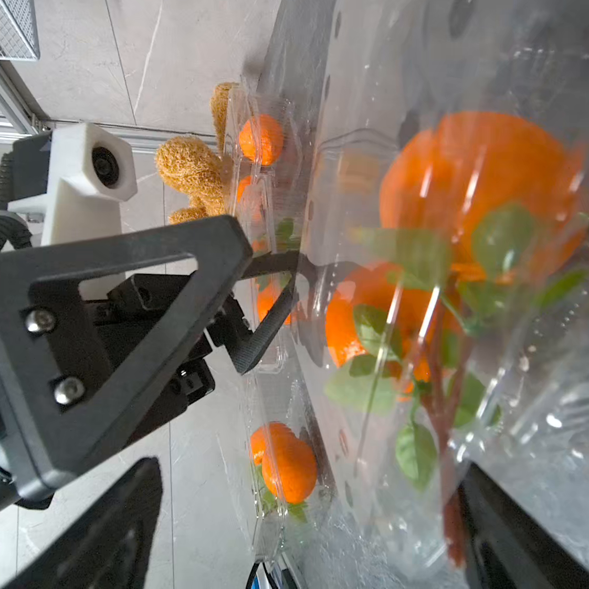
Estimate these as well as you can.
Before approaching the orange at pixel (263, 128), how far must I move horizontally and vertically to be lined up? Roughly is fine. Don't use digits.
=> left by fifty-nine millimetres and up by forty-six millimetres
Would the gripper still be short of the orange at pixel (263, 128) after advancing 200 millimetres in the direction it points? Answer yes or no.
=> yes
